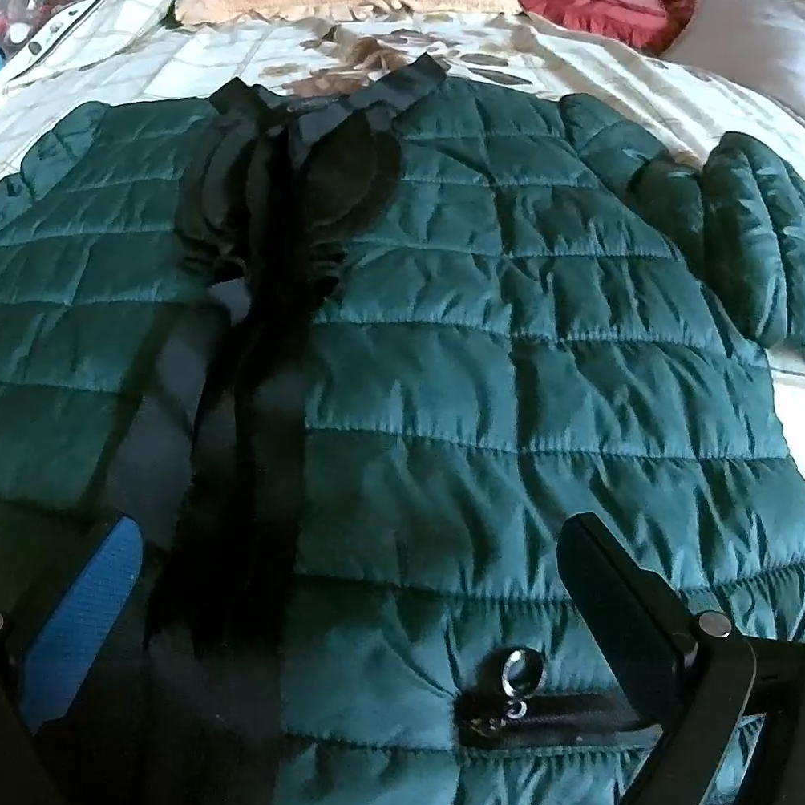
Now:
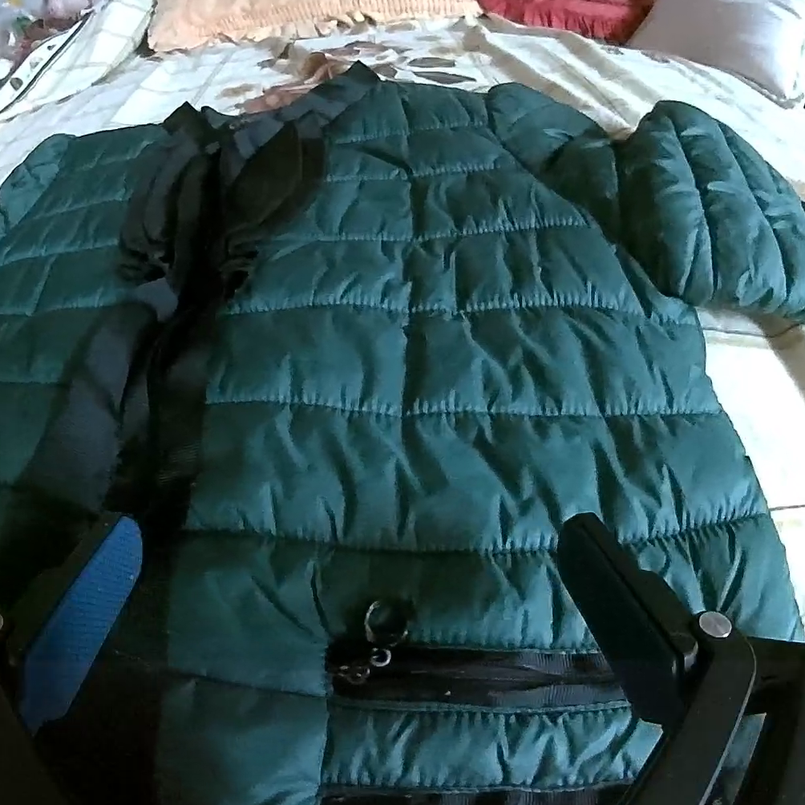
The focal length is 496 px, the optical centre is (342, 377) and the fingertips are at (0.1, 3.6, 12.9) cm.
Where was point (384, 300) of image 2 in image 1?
[486, 322]
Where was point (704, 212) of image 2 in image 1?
[781, 257]
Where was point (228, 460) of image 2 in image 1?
[338, 499]
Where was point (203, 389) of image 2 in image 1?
[300, 413]
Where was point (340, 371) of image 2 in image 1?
[454, 401]
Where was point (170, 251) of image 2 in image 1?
[243, 245]
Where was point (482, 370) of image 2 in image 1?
[593, 407]
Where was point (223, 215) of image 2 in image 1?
[300, 209]
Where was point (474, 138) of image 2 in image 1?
[554, 150]
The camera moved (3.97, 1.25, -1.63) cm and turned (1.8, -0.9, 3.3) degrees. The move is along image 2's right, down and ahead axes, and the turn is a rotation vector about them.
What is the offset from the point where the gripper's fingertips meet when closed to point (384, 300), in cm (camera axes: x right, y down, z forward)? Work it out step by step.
In image 1: (486, 322)
Lens distortion: small
Without the rotation = (486, 322) rotated by (-1.8, 0.9, -3.3) degrees = (491, 329)
Parallax in x = 491 - 384 = 107 px
Pixels from centre = 491 - 342 = 149 px
Depth = (focal length * move right - pixels from centre * move ahead) / parallax = (496 * 3.97 - 149 * (-1.63)) / 107 = (1969.12 - (-242.87)) / 107 = 2211.99 / 107 = 20.7 cm
Right of the camera = (x - centre x) * depth / focal length = (384 - 342) * 20.7 / 496 = 1.8 cm
Down from the camera = (y - centre y) * depth / focal length = (300 - 377) * 20.7 / 496 = -3.2 cm
Offset = (right, down, depth) - fingertips = (1.8, -3.2, 20.7) - (0.1, 3.6, 12.9) = (1.7, -6.8, 7.8) cm
Between the fingers? no
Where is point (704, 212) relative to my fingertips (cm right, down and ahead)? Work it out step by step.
In image 1: (781, 257)
Lens distortion: too large to triangulate
Estimated depth ≈ 17.5 cm
Right of the camera ≈ 16.8 cm
Down from the camera ≈ -7.6 cm
Offset = (right, down, depth) - fingertips = (16.8, -7.6, 17.5) - (0.1, 3.6, 12.9) = (16.7, -11.2, 4.6) cm
Between the fingers? no
